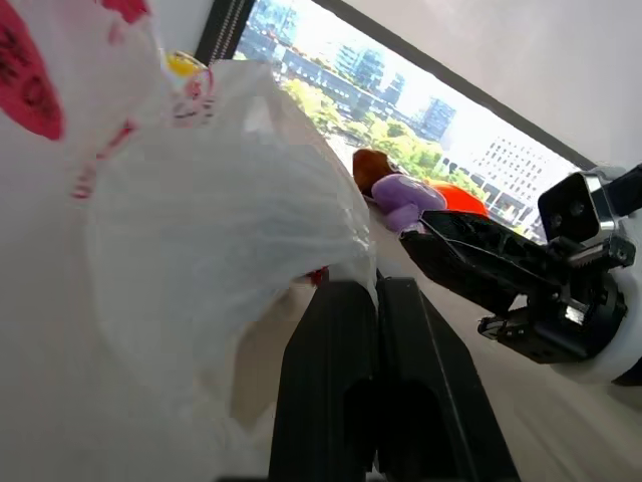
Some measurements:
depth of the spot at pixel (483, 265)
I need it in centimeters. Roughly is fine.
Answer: 17 centimeters.
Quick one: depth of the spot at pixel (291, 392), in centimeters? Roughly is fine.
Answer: 6 centimeters.
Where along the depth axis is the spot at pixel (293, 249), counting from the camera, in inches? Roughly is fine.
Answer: 4 inches.
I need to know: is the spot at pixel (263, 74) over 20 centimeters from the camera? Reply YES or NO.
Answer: NO.
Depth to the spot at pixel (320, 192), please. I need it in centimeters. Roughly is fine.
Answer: 10 centimeters.
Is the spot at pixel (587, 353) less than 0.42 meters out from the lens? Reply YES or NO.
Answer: YES.
